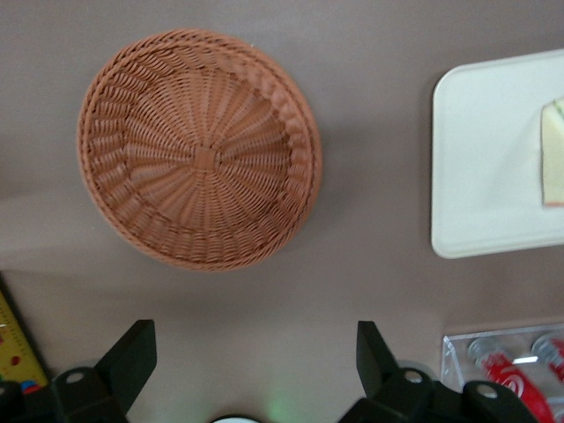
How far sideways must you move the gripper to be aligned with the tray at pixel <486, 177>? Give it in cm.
Roughly 29.4 cm right.
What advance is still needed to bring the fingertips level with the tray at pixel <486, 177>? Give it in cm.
32.0 cm along the approach axis.
